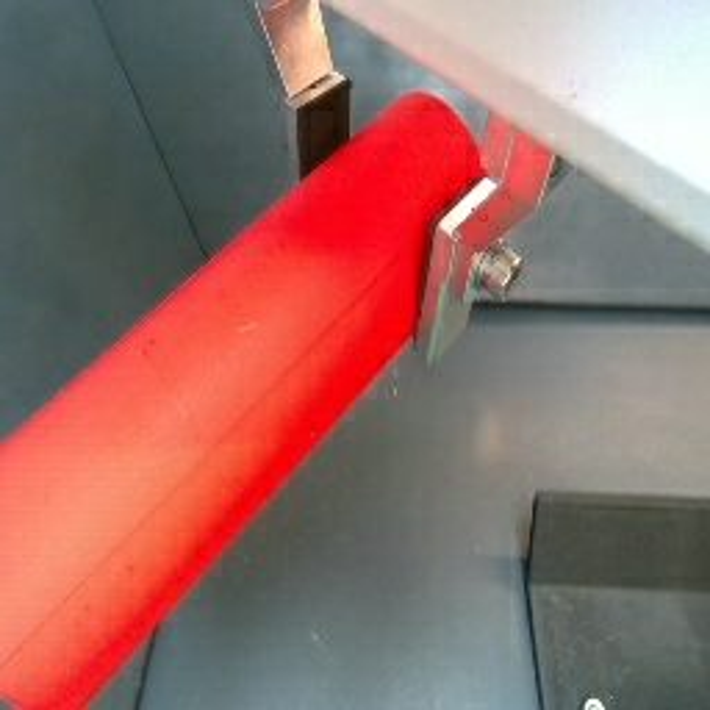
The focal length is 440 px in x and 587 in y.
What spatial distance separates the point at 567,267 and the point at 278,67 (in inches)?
9.94

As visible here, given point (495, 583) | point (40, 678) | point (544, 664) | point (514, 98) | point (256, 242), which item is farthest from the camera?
point (495, 583)

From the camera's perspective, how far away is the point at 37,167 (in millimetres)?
245

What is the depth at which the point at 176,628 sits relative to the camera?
240 millimetres

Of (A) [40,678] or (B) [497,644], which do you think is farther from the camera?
(B) [497,644]

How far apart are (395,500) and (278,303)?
175 mm

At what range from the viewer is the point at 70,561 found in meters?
0.097

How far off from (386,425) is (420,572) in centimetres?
7.3

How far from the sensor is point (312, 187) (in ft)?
0.443

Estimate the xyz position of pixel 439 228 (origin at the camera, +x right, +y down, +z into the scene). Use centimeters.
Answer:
(2.5, -2.6, 11.7)

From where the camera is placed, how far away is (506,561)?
250 millimetres

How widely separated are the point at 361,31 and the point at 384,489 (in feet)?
0.756

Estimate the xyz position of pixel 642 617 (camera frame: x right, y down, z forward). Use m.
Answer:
(0.157, 0.103, 0.229)

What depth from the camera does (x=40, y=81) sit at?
0.259 m

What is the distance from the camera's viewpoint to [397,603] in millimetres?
242

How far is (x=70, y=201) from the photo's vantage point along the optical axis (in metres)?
0.255

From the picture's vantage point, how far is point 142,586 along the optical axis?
0.105 m

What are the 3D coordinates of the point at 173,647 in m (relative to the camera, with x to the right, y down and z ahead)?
(-0.095, 0.119, 0.235)

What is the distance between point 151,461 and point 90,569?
22 mm

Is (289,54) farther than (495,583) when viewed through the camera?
No

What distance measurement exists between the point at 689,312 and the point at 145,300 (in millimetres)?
384

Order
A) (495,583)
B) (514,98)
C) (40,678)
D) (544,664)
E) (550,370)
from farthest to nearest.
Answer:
(550,370), (495,583), (544,664), (40,678), (514,98)

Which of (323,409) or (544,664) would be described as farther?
(544,664)
